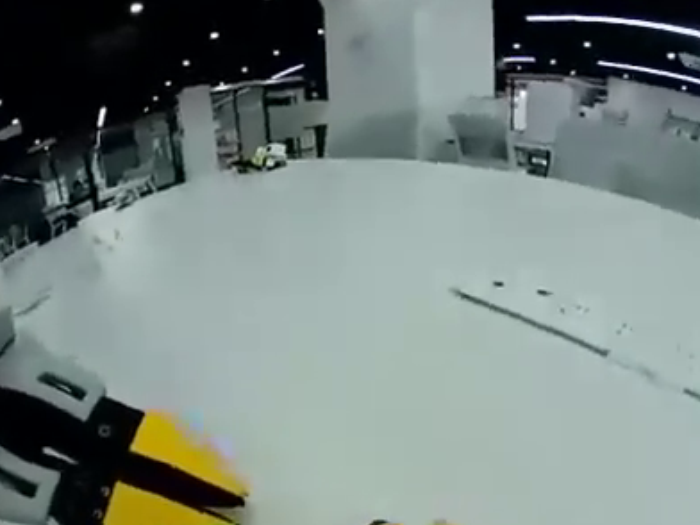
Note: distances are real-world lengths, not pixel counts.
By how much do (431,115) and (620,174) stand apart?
2.113 meters

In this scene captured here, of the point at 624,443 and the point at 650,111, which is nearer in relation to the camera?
the point at 624,443

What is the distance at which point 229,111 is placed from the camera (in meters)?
6.440

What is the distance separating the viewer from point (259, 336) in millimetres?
253

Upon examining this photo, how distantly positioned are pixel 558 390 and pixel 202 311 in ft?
0.903

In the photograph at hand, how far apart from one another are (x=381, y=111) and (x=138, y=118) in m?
5.168

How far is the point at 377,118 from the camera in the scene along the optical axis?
280.1 cm

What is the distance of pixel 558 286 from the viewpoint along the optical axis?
0.882 feet

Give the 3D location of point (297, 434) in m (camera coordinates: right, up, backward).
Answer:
(-0.027, -0.080, -0.162)

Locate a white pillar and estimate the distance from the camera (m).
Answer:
(404, 56), 2.437 m

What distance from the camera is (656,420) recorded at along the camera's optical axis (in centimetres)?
12.9

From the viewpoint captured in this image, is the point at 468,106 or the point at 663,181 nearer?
the point at 663,181

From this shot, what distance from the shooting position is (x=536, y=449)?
132mm

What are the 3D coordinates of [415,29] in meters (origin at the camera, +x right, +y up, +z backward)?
(0.376, 1.716, -2.308)

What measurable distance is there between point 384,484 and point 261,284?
0.237 metres

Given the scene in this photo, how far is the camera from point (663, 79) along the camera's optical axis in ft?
13.300

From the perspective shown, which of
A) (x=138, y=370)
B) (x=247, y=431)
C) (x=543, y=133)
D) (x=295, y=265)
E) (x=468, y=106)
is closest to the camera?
(x=247, y=431)

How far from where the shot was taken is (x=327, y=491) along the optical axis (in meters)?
0.130
